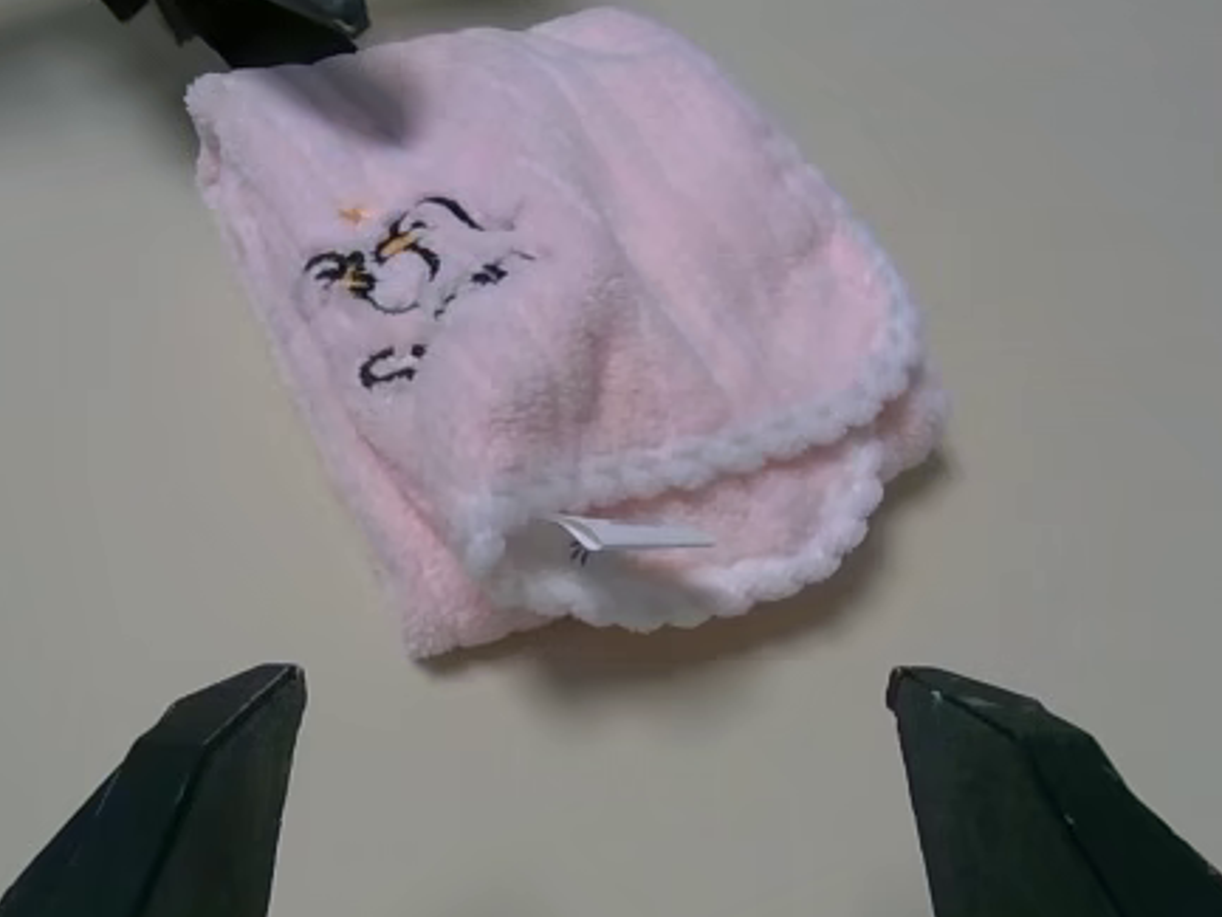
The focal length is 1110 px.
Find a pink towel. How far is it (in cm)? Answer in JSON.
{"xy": [557, 283], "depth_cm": 21.7}
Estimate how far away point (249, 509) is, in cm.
23.0
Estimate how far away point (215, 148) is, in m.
0.272
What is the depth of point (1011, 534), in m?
0.231
